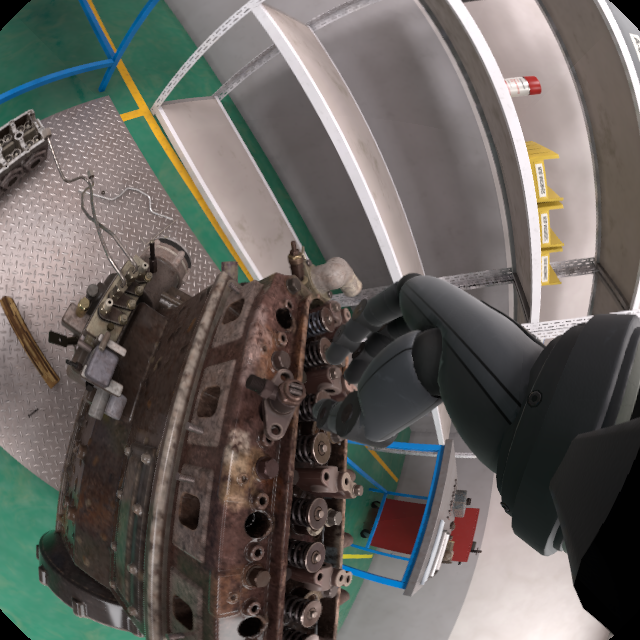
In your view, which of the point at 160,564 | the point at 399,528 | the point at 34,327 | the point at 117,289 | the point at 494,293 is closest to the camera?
the point at 160,564

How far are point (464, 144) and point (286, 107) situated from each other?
2.946 ft

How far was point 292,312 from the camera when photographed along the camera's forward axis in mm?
351

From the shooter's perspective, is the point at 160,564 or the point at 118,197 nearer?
the point at 160,564

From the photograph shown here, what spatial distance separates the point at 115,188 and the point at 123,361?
695 millimetres

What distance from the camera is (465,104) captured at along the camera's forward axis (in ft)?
2.40

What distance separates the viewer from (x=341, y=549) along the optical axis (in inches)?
9.73

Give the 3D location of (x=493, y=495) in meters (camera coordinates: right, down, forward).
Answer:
(1.811, 1.832, 1.845)

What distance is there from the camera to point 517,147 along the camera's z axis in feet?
1.37

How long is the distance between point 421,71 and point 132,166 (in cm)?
123.9

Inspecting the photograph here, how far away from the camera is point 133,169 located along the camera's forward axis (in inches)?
26.06

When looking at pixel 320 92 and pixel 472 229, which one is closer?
pixel 320 92

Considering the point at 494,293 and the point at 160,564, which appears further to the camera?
the point at 494,293

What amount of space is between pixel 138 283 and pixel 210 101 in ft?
3.86

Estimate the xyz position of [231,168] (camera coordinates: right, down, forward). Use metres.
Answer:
(-0.406, -0.696, 1.007)

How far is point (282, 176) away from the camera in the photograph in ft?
4.38

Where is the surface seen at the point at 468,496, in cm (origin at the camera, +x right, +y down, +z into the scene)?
(157.3, 186.9, 199.0)

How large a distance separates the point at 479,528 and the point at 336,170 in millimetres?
3283

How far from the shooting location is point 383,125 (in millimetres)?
956

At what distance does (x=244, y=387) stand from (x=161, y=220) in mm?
853

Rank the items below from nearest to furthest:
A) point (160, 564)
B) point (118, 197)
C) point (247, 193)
point (160, 564)
point (118, 197)
point (247, 193)

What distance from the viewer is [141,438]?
0.912 feet

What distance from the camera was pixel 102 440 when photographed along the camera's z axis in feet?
0.97
